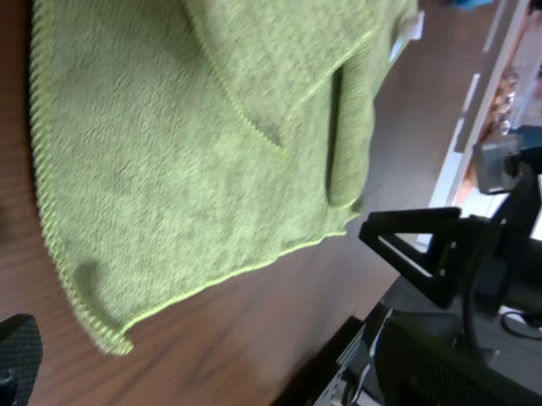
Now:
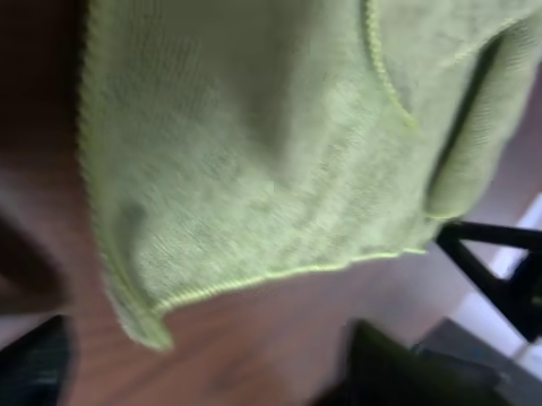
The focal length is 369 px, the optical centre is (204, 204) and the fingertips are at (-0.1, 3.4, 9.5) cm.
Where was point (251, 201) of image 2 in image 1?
[178, 234]
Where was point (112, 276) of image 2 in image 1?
[84, 312]
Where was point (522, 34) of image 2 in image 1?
[353, 66]
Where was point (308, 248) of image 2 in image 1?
[236, 255]
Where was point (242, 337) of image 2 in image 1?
[202, 336]
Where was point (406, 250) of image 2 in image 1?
[327, 235]
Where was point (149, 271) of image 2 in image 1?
[112, 303]
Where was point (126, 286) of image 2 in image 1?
[95, 316]
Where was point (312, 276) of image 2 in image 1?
[248, 276]
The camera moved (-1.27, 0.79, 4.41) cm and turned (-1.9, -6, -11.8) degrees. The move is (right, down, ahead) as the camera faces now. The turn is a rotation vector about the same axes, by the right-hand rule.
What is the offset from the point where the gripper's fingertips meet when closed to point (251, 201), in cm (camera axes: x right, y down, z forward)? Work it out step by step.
Match in image 1: (178, 234)
Lens distortion: small
Without the rotation = (178, 234) rotated by (1.9, 6, 11.8) degrees = (212, 220)
Parallax in x = 212 − 251 = -39 px
Pixels from centre = 212 − 204 = 8 px
Depth = (focal length × move right − pixels from centre × move ahead) / parallax = (369 × (-1.27) − 8 × 4.41) / (-39) = (-468.63 − 35.28) / (-39) = -503.91 / (-39) = 12.9 cm
Right of the camera = (x − centre x) × depth / focal length = (251 − 204) × 12.9 / 369 = 1.6 cm
Down from the camera = (y − centre y) × depth / focal length = (201 − 204) × 12.9 / 369 = -0.1 cm
From the fingertips = (right, down, depth) − fingertips = (1.6, -0.1, 12.9) − (-0.1, 3.4, 9.5) = (1.7, -3.5, 3.4) cm
Between the fingers? no
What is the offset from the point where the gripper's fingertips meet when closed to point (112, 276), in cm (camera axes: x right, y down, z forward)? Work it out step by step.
Match in image 1: (84, 312)
Lens distortion: small
Without the rotation = (84, 312) rotated by (1.9, 6, 11.8) degrees = (109, 274)
Parallax in x = 109 − 112 = -3 px, too small to triangulate
Depth ≈ 9.2 cm
Right of the camera = (x − centre x) × depth / focal length = (112 − 204) × 9.2 / 369 = -2.3 cm
Down from the camera = (y − centre y) × depth / focal length = (276 − 204) × 9.2 / 369 = 1.8 cm
From the fingertips = (right, down, depth) − fingertips = (-2.3, 1.8, 9.2) − (-0.1, 3.4, 9.5) = (-2.2, -1.6, -0.3) cm
Between the fingers? maybe
